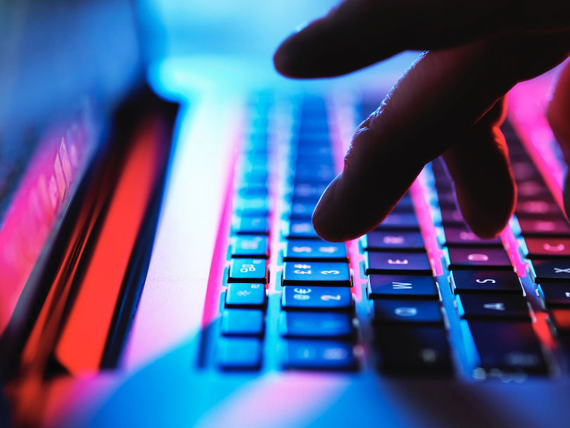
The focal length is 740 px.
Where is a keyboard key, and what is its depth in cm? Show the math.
Location: (507, 347)
Edges: (470, 331), (545, 361)
Size in the image = √((545 − 470)² + (361 − 331)²) = 81 px
Real size ≈ 1.6 cm
Depth = focal length × real size ÷ size in the image = 740 × 1.6 ÷ 81 = 14.6 cm
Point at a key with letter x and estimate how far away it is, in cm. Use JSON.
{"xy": [563, 271], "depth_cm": 16.1}
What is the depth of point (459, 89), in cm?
13.8
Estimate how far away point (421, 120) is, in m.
0.143
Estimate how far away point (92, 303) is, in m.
0.156
